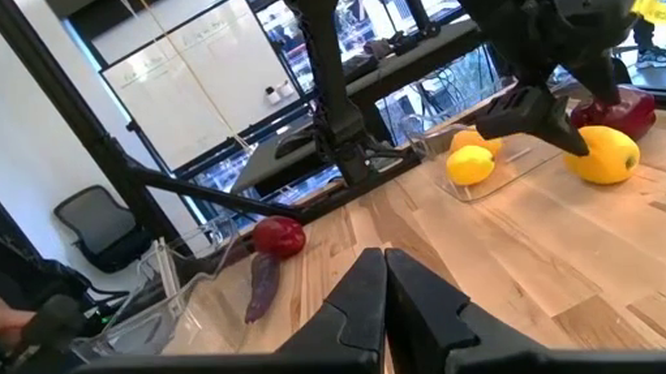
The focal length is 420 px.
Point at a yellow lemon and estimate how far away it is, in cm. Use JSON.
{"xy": [606, 167], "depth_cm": 41.0}
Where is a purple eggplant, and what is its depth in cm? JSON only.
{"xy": [267, 262], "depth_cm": 66.5}
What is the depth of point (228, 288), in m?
0.686
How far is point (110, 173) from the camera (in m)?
0.718
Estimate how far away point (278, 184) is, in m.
1.090
